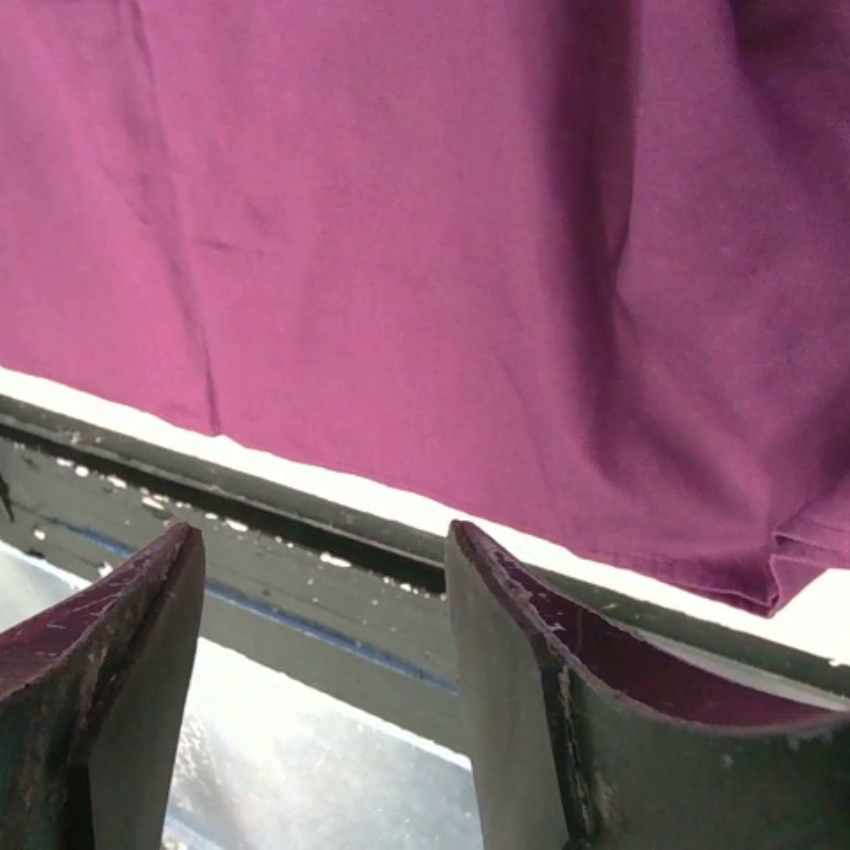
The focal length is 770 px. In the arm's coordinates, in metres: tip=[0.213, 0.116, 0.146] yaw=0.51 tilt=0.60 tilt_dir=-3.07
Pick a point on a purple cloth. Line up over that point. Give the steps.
Purple cloth: pixel (622, 270)
Going straight down, the gripper lands at: (547, 291)
Error right in the image ≈ 0.020 m
Error up in the image ≈ 0.012 m
Image right, in the arm's axes = (cos(yaw), sin(yaw)) = (cos(0.51), sin(0.51)) = (0.873, 0.488)
Image up, in the arm's axes = (-sin(yaw), cos(yaw)) = (-0.488, 0.873)
Move = error right × image right + error up × image up = 0.020 × (0.873, 0.488) + 0.012 × (-0.488, 0.873) = (0.012, 0.020) m
Target = tip + move = (0.213, 0.116) + (0.012, 0.020) = (0.225, 0.136) m
Length of the move = √(0.012² + 0.020²) = 0.023 m
Lined up to begin with (within 0.02 m)? 0.023 ≥ 0.02, so no
